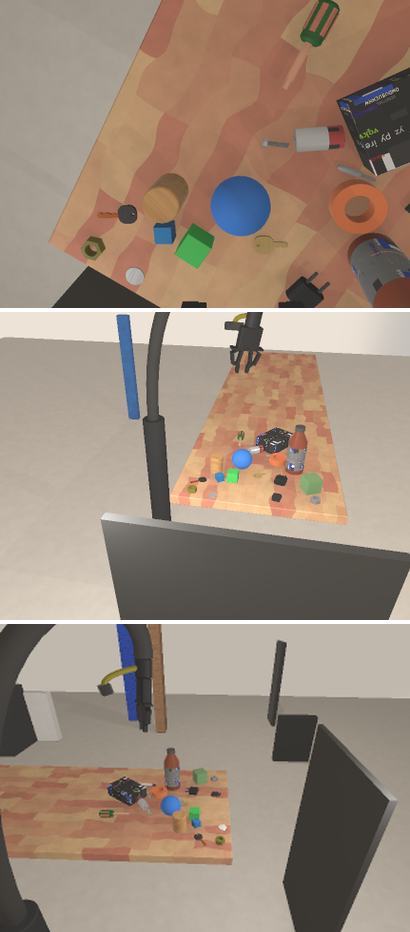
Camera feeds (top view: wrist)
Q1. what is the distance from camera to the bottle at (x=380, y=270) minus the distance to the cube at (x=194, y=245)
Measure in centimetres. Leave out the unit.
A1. -6.8

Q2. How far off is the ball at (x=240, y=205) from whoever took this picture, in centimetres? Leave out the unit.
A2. 35.8

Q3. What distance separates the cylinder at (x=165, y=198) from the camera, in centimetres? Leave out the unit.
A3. 37.6

